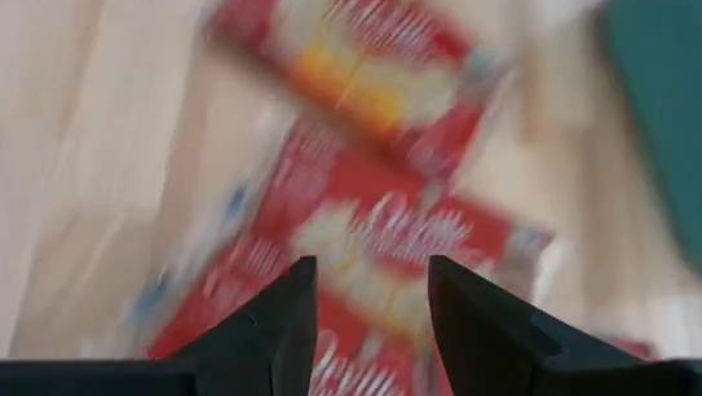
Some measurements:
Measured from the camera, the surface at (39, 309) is 170 millimeters away.
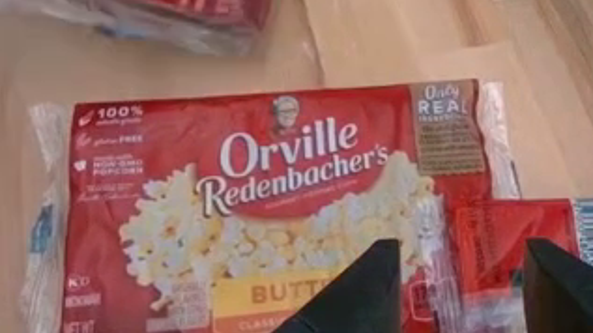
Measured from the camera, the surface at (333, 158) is 238 millimeters away.
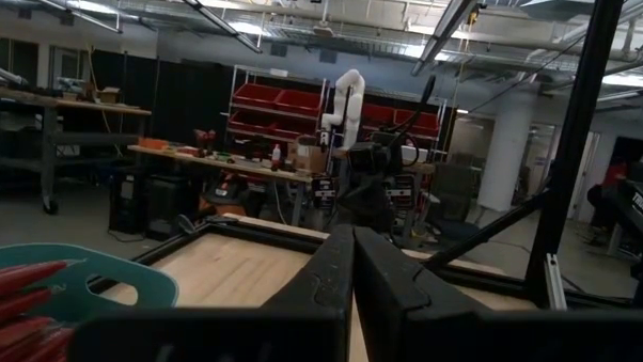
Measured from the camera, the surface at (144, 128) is 3932 millimeters away.
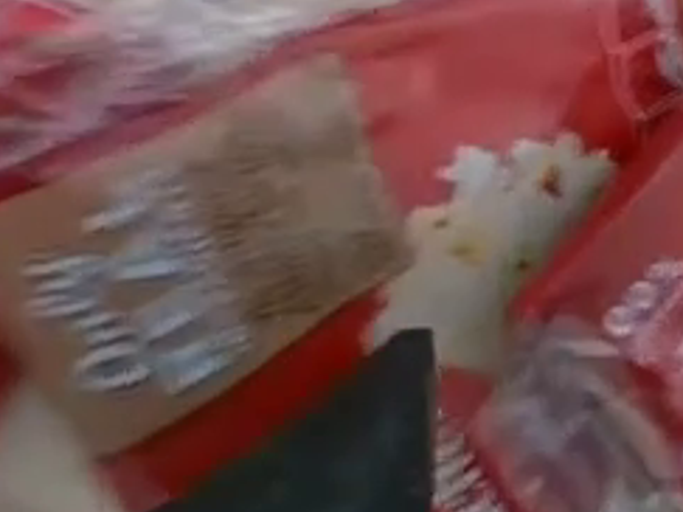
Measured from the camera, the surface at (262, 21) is 105 millimeters away.
